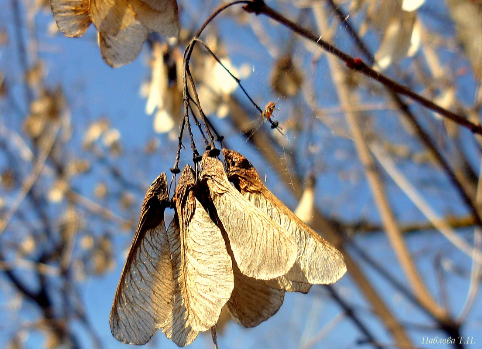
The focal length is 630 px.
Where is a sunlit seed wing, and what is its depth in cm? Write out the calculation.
Location: (199, 260)
Endpoints: (187, 165), (206, 330)
Span in the image = sqrt((206 - 187)^2 + (330 - 165)^2) = 166 px
Real span: about 3.3 cm
Distance from the camera = focal length * real span / span in the image = 630 * 3.3 / 166 = 12.5 cm
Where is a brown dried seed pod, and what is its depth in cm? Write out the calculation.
Location: (145, 274)
Endpoints: (134, 343), (163, 173)
Span in the image = sqrt((163 - 134)^2 + (343 - 173)^2) = 172 px
Real span: about 3.7 cm
Distance from the camera = focal length * real span / span in the image = 630 * 3.7 / 172 = 13.6 cm
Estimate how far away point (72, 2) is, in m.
0.148
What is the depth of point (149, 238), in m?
0.136
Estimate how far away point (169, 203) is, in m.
0.139
